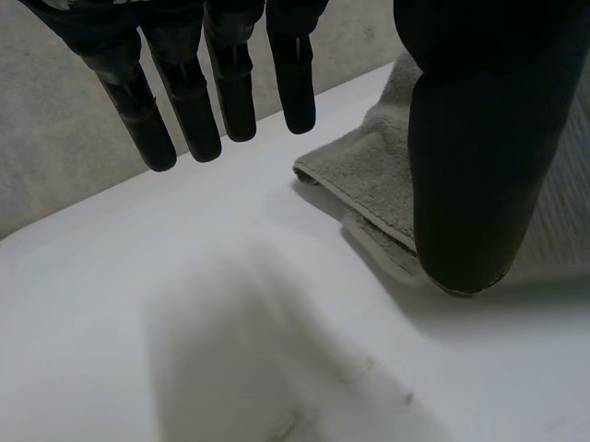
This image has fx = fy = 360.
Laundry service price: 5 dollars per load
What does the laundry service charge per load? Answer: The laundry service charges 5 dollars per load.
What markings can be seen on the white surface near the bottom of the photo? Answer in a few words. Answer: Dark smudges and scuffs
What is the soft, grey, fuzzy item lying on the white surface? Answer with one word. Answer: Towel
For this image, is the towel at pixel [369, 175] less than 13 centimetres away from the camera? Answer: No
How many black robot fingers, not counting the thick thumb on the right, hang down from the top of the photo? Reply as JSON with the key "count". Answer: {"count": 4}
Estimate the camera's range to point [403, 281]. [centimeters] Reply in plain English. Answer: That's 20.9 centimetres.
